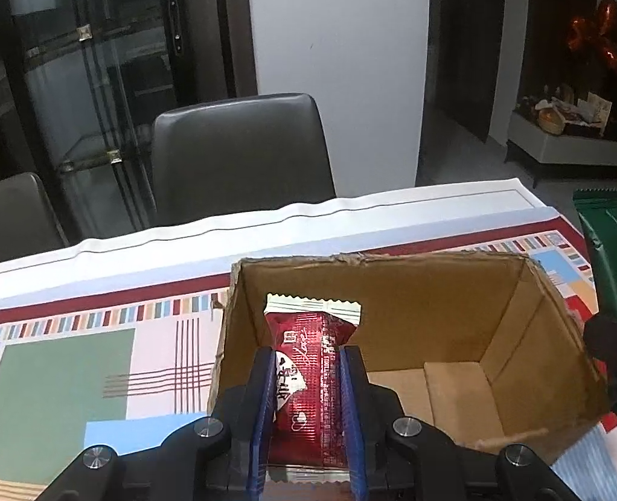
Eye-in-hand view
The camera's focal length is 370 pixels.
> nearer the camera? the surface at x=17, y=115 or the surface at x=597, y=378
the surface at x=597, y=378
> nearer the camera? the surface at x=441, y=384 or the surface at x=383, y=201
the surface at x=441, y=384
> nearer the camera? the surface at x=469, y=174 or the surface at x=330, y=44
the surface at x=330, y=44
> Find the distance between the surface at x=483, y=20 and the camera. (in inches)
around 87.1 inches
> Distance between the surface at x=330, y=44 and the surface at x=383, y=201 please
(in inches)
around 29.8 inches
